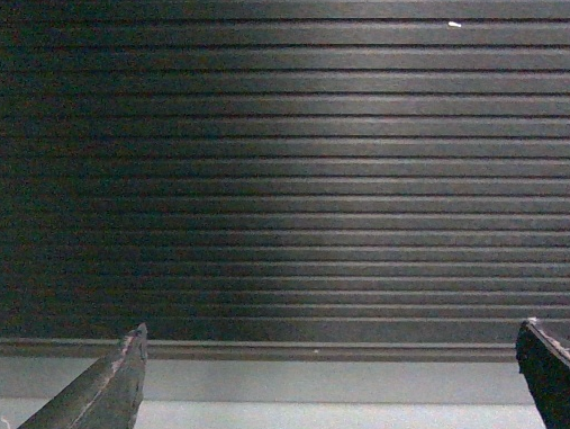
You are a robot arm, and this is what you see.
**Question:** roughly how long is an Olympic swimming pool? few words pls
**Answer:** 50 metres

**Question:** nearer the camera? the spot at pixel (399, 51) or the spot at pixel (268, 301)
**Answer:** I'd say the spot at pixel (399, 51).

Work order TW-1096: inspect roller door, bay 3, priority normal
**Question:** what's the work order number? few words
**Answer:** TW-1096

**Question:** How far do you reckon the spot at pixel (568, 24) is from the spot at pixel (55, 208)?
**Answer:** Around 57.6 cm.

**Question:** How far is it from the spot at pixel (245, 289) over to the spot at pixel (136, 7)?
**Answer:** I'd say 34.0 cm.

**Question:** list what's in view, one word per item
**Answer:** slats, strip, gripper

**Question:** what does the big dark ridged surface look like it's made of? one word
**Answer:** metal

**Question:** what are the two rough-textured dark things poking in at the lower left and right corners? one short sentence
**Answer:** They look like the robot's own fingertips.

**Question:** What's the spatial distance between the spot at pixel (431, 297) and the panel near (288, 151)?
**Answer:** About 27.1 cm apart.

